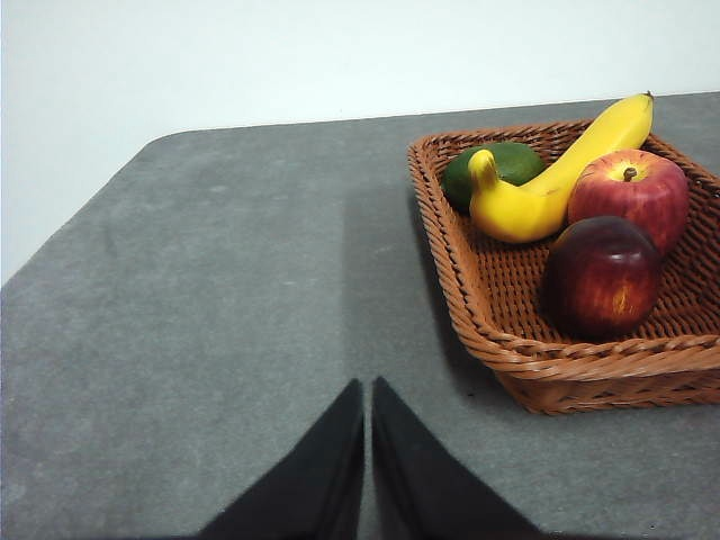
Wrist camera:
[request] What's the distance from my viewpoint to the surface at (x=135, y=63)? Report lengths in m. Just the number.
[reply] 0.652
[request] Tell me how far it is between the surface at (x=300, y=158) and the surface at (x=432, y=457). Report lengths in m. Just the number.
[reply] 0.544
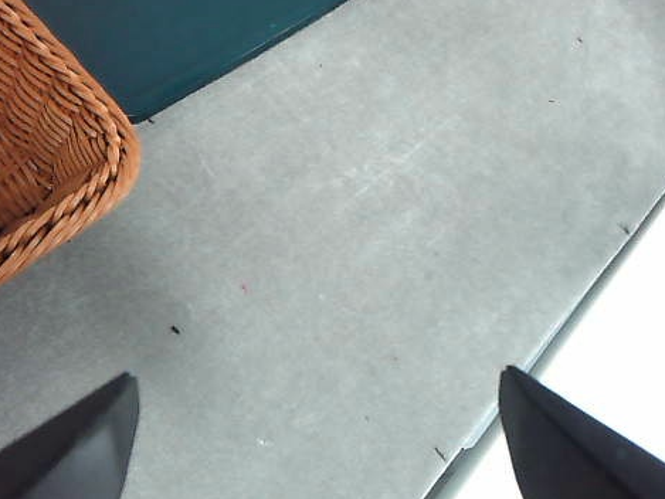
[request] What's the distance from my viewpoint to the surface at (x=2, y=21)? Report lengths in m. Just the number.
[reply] 0.293
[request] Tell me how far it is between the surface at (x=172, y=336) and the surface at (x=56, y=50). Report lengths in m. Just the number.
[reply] 0.148
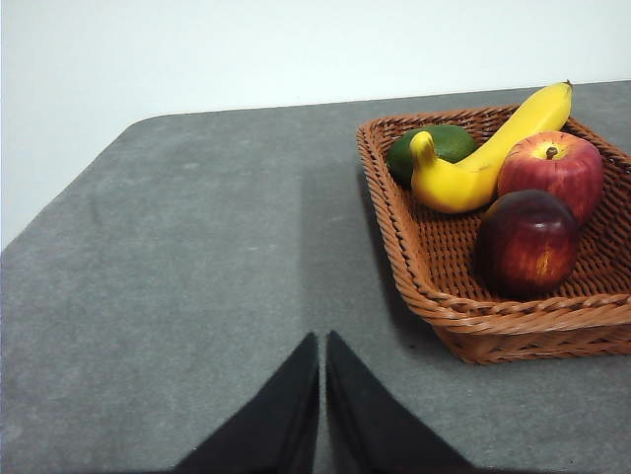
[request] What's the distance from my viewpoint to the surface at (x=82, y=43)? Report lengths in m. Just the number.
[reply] 0.640
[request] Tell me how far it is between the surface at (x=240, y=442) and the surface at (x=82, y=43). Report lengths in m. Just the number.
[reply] 0.725
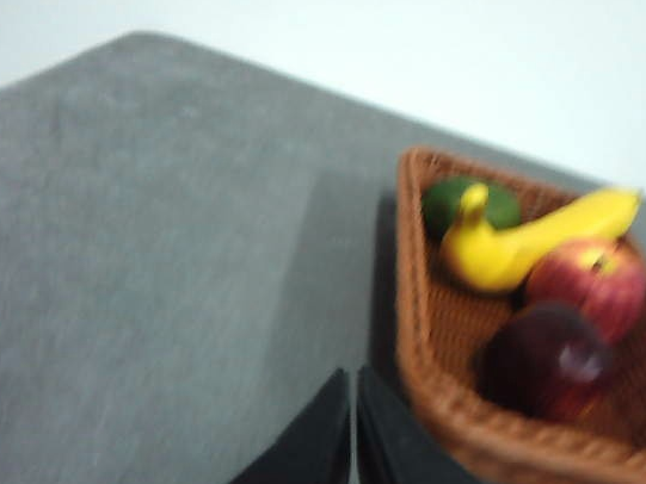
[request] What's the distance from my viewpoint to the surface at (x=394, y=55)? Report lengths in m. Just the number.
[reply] 0.678
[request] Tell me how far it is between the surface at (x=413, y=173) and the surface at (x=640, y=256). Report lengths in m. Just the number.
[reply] 0.180
